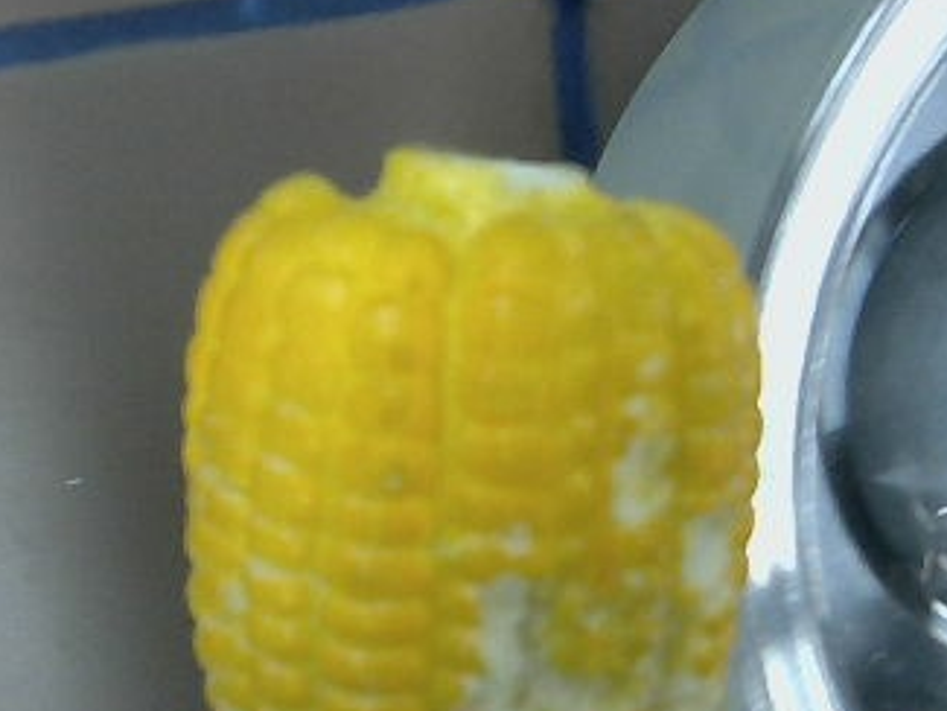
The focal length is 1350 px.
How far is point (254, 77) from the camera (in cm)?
29.2
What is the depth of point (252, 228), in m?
0.114
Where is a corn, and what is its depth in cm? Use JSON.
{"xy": [473, 421], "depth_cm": 9.9}
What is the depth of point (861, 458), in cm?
28.3
